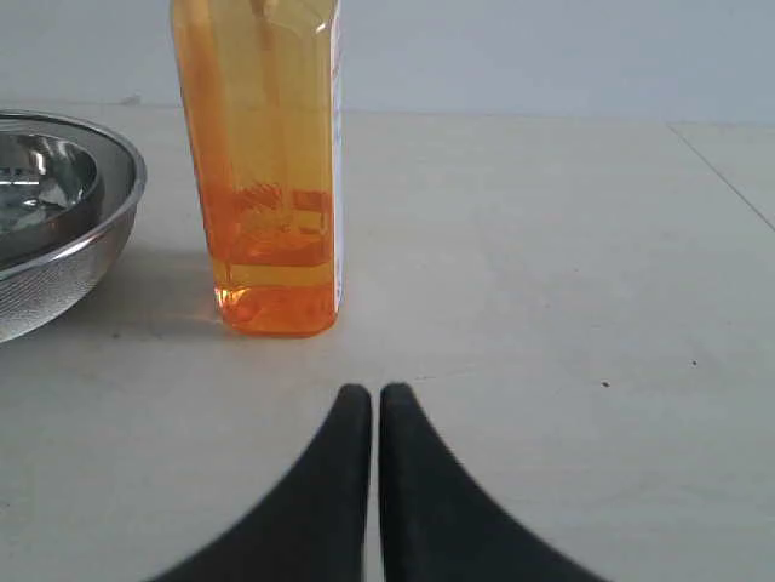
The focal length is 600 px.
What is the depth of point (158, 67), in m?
0.610
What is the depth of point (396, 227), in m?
0.471
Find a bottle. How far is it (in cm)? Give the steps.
Location: (273, 183)
Edge pixels: (193, 168), (335, 168)
Span in pixels = 335 − 193 = 142 px
True span ≈ 7.1 cm
Distance from the camera = focal length × true span / span in pixels = 600 × 7.1 / 142 = 30.0 cm
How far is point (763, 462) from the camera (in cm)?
30.9
